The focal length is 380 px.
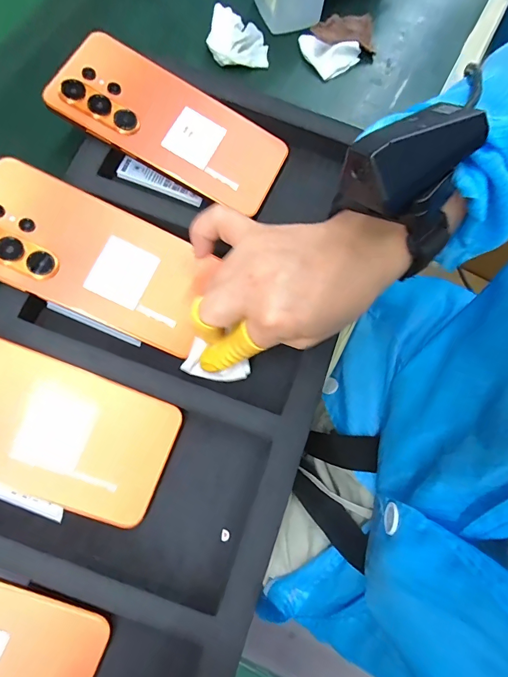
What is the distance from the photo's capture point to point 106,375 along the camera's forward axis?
0.798 ft

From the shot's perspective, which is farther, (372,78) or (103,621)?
(372,78)

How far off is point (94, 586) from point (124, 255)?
7.89 inches

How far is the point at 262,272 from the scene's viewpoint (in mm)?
205

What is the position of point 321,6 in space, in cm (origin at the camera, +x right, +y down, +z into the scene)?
(6.3, -31.1, 35.8)

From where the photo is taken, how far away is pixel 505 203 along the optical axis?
218 millimetres

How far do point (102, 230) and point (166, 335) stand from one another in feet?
0.278

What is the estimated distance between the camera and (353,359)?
41.2 centimetres

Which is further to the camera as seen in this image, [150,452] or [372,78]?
[372,78]

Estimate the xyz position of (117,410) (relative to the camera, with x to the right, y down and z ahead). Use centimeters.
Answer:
(-8.6, 4.5, 24.1)

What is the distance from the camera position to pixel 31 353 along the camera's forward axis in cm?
23.7

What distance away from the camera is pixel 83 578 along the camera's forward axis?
0.696 feet

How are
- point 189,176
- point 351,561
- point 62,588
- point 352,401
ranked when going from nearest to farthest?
point 62,588
point 189,176
point 351,561
point 352,401

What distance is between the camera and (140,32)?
399 millimetres

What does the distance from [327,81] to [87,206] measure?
0.826 ft

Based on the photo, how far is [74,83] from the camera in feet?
0.900

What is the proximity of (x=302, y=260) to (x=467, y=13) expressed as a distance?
0.405m

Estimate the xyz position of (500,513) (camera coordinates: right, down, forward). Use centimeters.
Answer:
(11.2, 8.0, 17.4)

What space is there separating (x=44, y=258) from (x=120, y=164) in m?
0.106

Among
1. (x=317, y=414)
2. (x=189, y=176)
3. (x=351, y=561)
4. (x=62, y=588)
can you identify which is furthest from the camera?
(x=317, y=414)

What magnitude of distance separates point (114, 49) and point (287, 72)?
0.154 m

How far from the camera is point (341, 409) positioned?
0.389 m

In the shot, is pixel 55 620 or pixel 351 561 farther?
pixel 351 561
